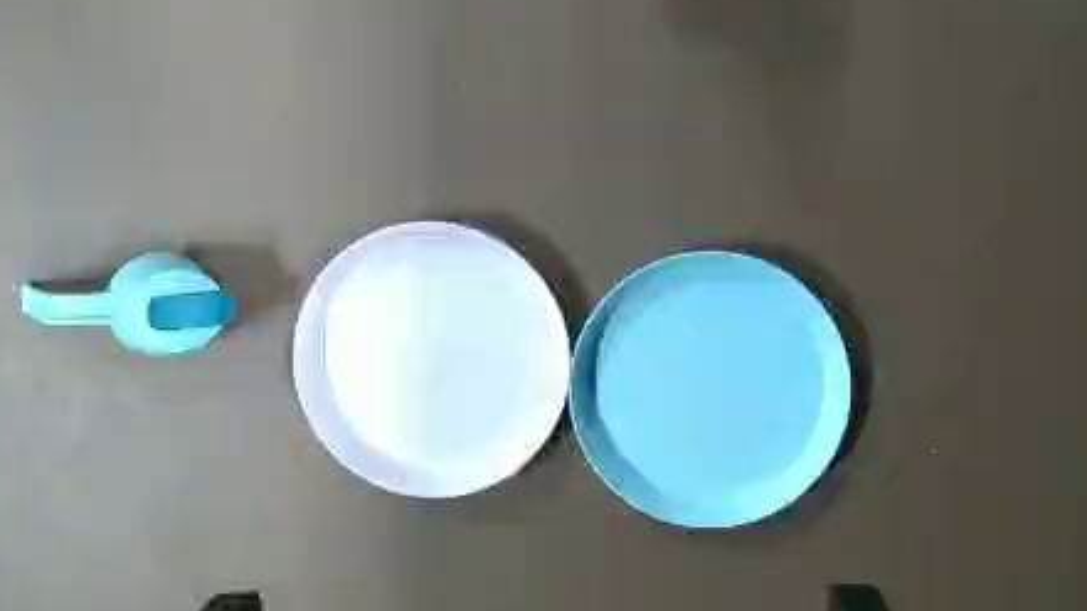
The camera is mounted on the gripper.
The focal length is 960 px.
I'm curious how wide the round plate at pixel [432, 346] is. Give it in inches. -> 7.2 in
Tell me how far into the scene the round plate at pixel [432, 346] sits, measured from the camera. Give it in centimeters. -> 64.1 cm
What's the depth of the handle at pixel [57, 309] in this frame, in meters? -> 0.599 m
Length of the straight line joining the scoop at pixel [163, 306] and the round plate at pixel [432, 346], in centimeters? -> 16.8 cm
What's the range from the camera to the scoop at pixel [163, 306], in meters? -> 0.582 m
